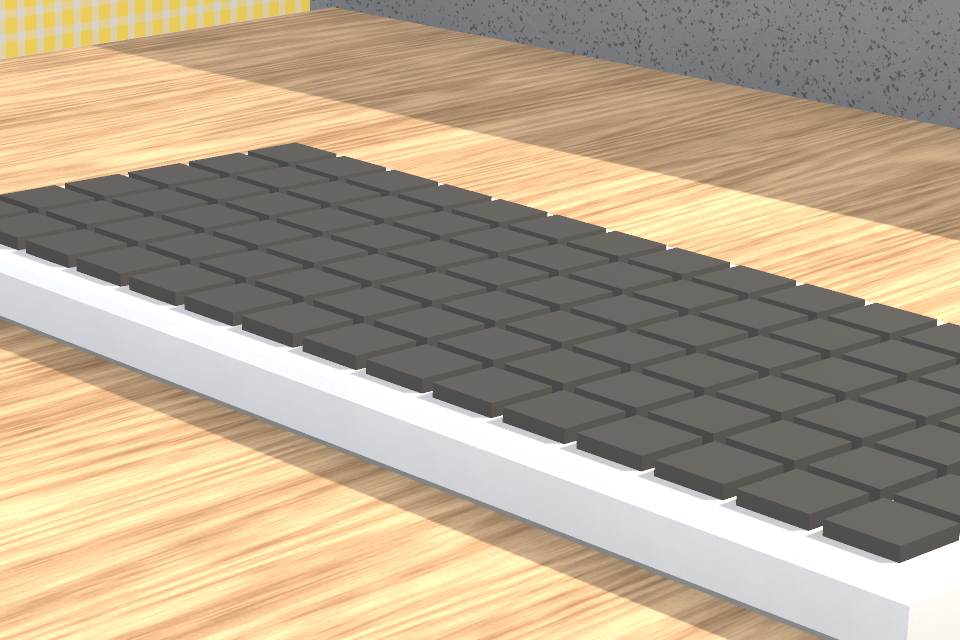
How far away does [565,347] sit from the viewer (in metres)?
0.548

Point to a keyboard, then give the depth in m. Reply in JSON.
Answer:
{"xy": [531, 371], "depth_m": 0.528}

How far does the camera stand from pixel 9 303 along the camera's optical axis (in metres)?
0.603

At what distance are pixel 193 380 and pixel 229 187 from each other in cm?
11.3

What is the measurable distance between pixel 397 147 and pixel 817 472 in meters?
0.325

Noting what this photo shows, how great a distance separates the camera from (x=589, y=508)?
48.1 cm

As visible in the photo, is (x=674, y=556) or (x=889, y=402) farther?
(x=889, y=402)

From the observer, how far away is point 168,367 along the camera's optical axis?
56.4 cm

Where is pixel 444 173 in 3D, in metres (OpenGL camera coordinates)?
(-0.010, 0.040, -0.756)

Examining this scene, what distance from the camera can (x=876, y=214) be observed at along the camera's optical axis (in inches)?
28.53

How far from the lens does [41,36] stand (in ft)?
6.089

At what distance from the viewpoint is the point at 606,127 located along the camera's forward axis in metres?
0.818

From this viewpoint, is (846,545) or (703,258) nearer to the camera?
(846,545)

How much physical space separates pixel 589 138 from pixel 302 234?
197mm

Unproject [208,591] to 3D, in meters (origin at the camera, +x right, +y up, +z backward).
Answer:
(-0.046, -0.046, -0.462)

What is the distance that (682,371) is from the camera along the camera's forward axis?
1.741 ft

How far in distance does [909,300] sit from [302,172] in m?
0.153

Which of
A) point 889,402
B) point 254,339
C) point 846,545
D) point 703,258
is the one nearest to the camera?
point 846,545
